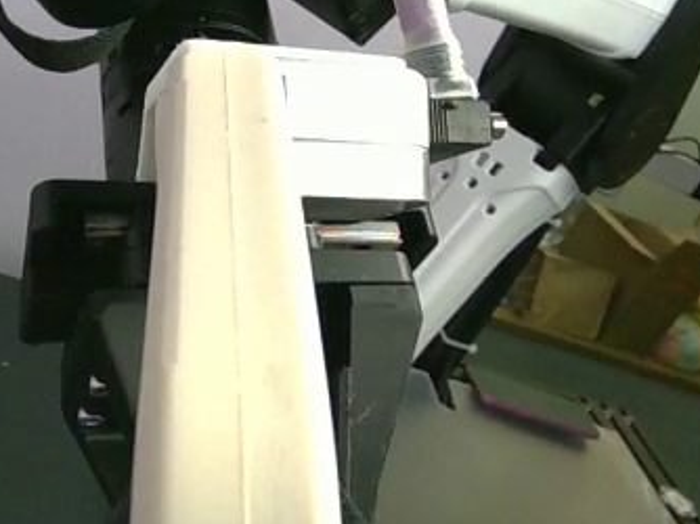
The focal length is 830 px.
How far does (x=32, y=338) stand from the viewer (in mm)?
216

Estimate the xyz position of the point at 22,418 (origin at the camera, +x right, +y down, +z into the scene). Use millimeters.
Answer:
(-236, 113, 570)

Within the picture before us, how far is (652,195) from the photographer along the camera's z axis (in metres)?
3.063

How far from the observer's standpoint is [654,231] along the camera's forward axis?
311.3cm

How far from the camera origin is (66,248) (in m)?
0.193

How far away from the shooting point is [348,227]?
0.660 ft

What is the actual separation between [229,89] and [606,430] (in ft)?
3.159

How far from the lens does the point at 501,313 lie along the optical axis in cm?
315.5

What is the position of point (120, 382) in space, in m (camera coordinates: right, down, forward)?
(-0.047, 0.025, 0.166)

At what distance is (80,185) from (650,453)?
924 mm

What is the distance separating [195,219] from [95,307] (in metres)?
0.105

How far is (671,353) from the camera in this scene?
3.407 meters

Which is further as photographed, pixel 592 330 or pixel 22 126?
pixel 592 330

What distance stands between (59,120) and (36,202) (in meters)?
0.556

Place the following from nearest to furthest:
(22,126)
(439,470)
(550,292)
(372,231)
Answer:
(372,231) < (22,126) < (439,470) < (550,292)

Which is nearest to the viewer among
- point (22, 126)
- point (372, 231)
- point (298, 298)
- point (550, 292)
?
point (298, 298)

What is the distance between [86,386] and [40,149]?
56.3cm

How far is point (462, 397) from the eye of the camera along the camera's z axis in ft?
2.934

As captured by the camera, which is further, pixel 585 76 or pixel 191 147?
pixel 585 76

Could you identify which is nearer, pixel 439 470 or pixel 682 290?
pixel 439 470

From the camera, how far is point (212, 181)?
0.080 m

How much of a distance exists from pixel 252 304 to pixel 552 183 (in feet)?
1.316

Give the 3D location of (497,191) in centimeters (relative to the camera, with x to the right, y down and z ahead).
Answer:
(7.8, -3.8, 46.1)
